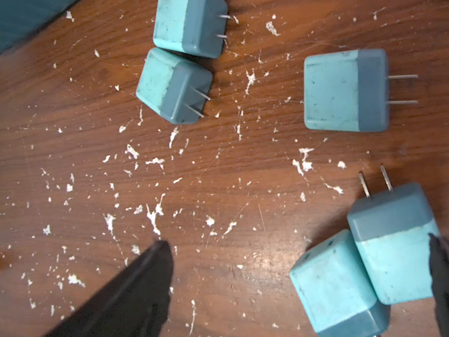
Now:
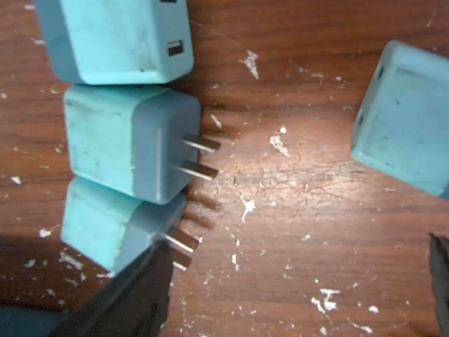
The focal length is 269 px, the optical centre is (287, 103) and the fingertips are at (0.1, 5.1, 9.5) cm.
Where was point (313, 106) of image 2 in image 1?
out of view
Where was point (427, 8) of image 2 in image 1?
out of view
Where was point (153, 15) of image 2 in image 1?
out of view
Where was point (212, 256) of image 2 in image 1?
[224, 129]
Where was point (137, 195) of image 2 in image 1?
[184, 46]
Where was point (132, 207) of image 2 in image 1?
[179, 60]
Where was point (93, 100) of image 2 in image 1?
out of view
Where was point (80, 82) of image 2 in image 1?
out of view
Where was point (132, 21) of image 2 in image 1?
out of view
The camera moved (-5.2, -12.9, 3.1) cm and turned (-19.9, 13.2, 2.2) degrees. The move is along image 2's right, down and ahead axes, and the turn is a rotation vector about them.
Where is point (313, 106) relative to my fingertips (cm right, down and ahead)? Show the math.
Same point in image 1: out of view, so can't triangulate
Depth by eye ≈ 11.8 cm
Right of the camera = (x - centre x) * depth / focal length = (313 - 287) * 11.8 / 269 = 1.1 cm
Down from the camera = (y - centre y) * depth / focal length = (106 - 103) * 11.8 / 269 = 0.1 cm
From the fingertips = (right, down, depth) - fingertips = (1.1, 0.1, 11.8) - (0.1, 5.1, 9.5) = (1.0, -5.0, 2.3) cm
Is that point where the fingertips would close? no
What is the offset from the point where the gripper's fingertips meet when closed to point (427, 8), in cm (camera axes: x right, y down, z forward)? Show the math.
Same point in image 1: out of view, so can't triangulate
Depth by eye ≈ 9.9 cm
Right of the camera ≈ 5.2 cm
Down from the camera ≈ -3.3 cm
From the fingertips = (right, down, depth) - fingertips = (5.2, -3.3, 9.9) - (0.1, 5.1, 9.5) = (5.1, -8.4, 0.4) cm
Is that point where the fingertips would close? no
